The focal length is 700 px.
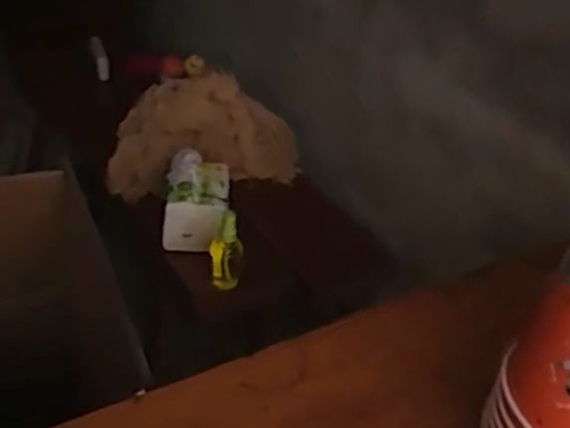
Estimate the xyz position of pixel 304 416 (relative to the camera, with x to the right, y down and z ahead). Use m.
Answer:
(0.016, 0.163, 0.565)

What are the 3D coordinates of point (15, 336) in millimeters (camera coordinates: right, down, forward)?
(-392, 179, 1006)

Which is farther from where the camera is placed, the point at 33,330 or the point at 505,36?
the point at 505,36

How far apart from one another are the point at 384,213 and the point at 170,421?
95.1cm

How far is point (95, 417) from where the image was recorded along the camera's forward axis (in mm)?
538

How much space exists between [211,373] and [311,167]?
2.928 feet

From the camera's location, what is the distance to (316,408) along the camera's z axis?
57.1 centimetres

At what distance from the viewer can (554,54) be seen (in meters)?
1.156

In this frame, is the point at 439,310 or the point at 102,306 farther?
the point at 102,306

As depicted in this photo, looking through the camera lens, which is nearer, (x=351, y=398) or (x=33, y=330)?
(x=351, y=398)

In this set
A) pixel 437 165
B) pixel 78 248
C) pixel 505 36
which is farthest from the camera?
pixel 437 165

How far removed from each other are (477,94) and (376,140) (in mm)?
214

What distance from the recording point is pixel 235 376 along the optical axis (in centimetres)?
59.0

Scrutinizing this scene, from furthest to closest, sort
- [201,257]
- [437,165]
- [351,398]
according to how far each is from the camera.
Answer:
[437,165] > [201,257] > [351,398]

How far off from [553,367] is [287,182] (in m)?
0.831

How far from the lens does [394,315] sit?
2.091 ft

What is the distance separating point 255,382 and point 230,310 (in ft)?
1.697

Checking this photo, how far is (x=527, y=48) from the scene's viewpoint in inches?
46.00

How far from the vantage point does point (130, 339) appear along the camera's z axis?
1.034 meters

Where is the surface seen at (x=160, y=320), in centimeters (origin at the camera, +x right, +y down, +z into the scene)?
(-19.9, 17.0, 111.4)

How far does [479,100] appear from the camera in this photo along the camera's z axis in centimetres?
128.0

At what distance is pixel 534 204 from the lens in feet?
4.307

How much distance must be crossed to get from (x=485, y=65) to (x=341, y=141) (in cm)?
32.0
